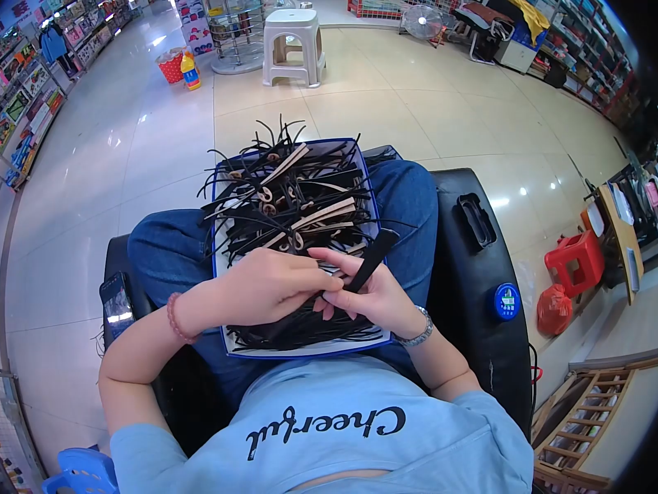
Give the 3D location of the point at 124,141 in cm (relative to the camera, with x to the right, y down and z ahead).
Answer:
(-132.9, -71.1, 114.7)

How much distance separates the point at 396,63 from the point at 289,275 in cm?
216.7

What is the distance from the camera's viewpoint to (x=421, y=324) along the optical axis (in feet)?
0.921

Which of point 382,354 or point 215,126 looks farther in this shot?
point 215,126

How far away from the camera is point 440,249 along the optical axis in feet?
1.521

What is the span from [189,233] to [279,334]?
22.7cm

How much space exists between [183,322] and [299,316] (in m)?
0.206

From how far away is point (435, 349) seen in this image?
1.053ft

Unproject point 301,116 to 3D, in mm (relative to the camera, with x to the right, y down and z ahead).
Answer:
(-136, -723, 1258)

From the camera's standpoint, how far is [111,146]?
1134mm

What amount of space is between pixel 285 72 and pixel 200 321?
5.051ft

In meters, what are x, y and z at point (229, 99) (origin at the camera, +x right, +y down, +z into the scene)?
(-0.624, -0.964, 1.343)

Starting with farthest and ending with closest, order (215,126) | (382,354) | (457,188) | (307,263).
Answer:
(215,126)
(457,188)
(382,354)
(307,263)

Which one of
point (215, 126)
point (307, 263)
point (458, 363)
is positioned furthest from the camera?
point (215, 126)

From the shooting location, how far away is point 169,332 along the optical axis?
0.210 metres

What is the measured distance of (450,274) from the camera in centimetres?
44.6

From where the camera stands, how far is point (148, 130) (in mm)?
1194

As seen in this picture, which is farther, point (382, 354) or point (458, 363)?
point (382, 354)

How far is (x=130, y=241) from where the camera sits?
0.335 m

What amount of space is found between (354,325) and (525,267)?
1.017 m

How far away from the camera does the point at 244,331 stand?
0.382 m

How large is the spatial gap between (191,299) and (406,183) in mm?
374

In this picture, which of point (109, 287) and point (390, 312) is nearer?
point (390, 312)
